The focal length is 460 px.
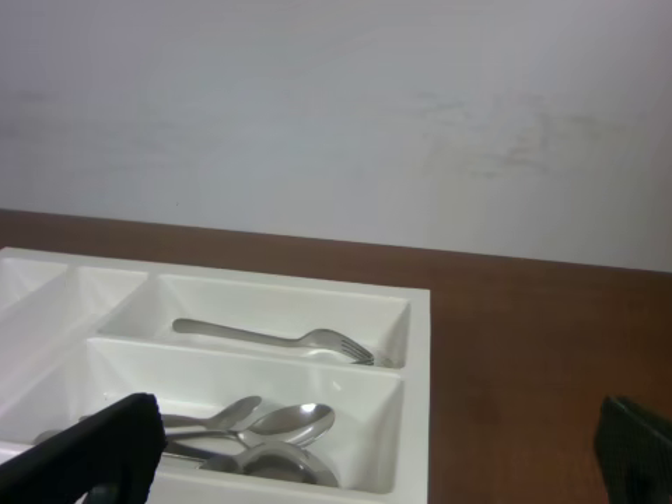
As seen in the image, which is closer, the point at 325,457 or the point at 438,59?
the point at 325,457

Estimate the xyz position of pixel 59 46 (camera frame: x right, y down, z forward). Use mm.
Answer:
(-355, -265, 612)

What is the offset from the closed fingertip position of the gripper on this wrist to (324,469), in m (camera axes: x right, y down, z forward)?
(-0.015, 0.108, 0.203)

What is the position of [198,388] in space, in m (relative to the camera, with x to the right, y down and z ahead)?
(-0.104, 0.104, 0.355)

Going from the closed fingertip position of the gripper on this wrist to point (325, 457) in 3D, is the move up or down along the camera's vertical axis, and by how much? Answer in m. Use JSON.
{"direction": "down", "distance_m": 0.106}

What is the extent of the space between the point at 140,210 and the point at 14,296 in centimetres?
24.0

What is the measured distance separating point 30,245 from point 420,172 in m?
0.509

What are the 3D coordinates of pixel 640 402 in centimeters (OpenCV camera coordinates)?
(25.4, 12.6, 35.6)

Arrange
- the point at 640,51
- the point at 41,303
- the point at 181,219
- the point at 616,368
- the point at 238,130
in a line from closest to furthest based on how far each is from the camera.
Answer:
the point at 616,368 < the point at 41,303 < the point at 640,51 < the point at 238,130 < the point at 181,219

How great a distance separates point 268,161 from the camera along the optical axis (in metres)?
0.623

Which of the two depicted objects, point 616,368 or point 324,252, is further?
point 324,252

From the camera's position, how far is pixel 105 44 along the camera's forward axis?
0.598m

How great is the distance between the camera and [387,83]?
55.1cm

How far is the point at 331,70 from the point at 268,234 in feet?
0.782

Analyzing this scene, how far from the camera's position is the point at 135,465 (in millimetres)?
89

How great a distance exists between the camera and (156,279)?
447 millimetres

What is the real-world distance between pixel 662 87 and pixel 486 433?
448 millimetres

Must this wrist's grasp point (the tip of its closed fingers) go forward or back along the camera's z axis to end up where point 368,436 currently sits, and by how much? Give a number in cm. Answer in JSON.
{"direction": "forward", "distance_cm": 23.4}

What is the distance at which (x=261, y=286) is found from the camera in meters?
0.434

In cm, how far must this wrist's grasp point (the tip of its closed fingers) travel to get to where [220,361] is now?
27.1

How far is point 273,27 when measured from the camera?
55.1 centimetres

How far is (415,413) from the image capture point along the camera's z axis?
28.1 centimetres

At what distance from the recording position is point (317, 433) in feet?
1.022

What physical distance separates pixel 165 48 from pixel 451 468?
572mm

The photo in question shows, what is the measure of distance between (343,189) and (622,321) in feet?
1.220

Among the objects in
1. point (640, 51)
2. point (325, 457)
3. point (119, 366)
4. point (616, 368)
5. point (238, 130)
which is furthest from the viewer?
point (238, 130)
